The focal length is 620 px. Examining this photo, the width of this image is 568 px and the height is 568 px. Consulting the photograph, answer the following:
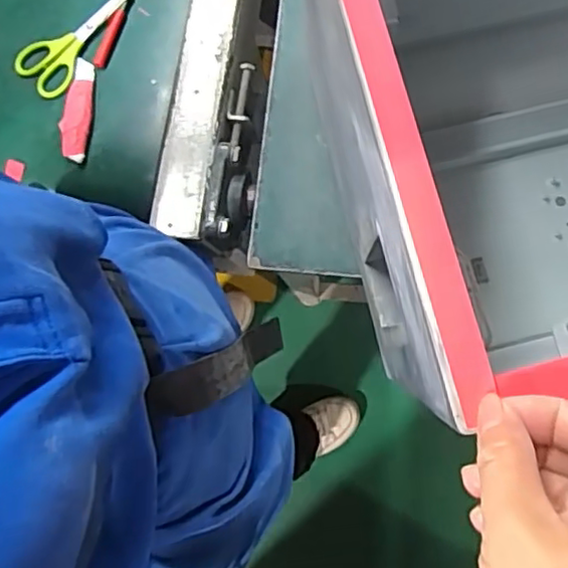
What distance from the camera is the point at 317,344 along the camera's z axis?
1.320 metres

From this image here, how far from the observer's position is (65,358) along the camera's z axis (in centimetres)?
26.3

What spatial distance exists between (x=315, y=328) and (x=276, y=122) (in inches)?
29.81

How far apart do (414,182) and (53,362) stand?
16.0 cm

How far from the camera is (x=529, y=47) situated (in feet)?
1.904

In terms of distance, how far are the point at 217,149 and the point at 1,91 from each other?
216 mm

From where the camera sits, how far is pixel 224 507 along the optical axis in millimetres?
462

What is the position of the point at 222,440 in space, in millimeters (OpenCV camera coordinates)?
(-41, 105, 463)

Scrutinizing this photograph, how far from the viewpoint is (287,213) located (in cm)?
57.6

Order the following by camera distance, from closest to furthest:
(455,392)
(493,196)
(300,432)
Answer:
(455,392)
(493,196)
(300,432)

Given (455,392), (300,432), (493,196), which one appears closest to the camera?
(455,392)

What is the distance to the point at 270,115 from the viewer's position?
585mm

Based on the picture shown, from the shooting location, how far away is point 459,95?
605mm

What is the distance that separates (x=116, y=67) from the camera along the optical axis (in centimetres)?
58.7

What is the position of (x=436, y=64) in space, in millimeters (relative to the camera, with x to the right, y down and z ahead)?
(156, -224, 596)

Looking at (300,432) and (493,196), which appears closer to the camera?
(493,196)

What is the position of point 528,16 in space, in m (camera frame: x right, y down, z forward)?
(0.243, -0.265, 0.563)

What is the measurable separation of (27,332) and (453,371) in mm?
165

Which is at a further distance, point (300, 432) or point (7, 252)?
point (300, 432)

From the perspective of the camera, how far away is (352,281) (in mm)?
1166

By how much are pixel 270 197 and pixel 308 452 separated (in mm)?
709

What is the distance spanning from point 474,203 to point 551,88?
156mm
